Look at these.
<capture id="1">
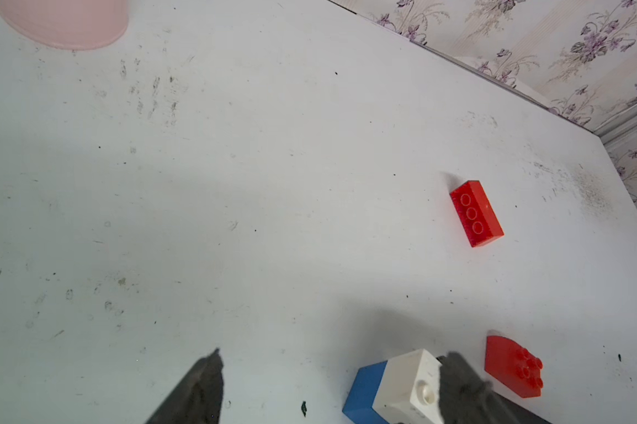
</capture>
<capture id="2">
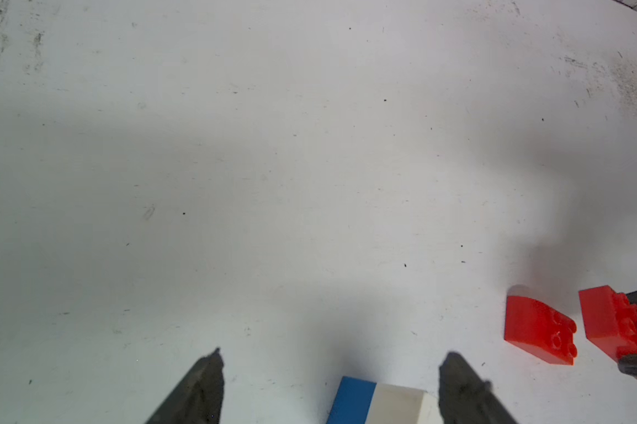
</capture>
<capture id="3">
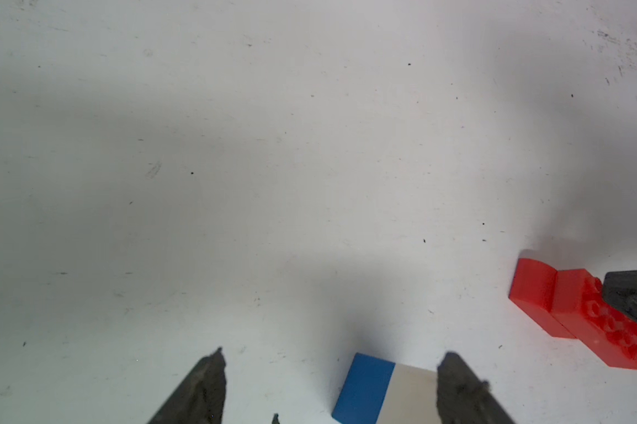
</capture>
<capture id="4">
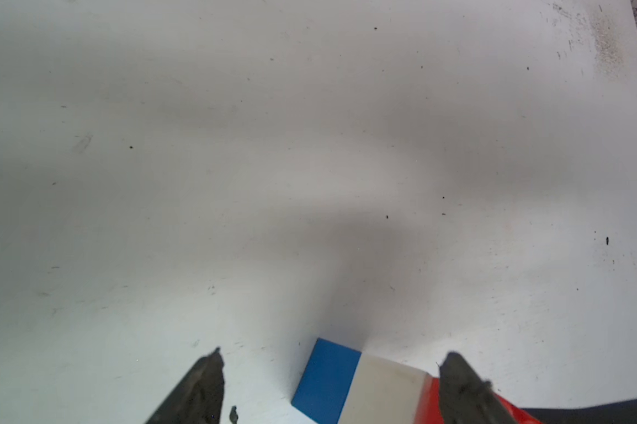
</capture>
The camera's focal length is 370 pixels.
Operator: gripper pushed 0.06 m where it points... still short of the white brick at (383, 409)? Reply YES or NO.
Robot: NO
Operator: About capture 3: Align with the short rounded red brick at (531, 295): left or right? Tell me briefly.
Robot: Hmm, right.
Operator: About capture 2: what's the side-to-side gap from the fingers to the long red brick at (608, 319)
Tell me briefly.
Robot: Looks like 0.188 m right.
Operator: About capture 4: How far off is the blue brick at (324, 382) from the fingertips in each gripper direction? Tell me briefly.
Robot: 0.004 m left, 0.077 m down and 0.050 m forward, gripper frame.
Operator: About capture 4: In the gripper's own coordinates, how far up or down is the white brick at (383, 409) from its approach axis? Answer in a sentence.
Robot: You need 0.054 m down.
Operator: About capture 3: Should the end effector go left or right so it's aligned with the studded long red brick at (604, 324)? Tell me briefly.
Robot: Right for the studded long red brick at (604, 324).
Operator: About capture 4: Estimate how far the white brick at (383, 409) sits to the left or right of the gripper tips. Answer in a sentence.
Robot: It comes to 0.019 m right.
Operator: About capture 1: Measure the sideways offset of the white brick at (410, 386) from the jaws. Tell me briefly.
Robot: Approximately 0.045 m right.
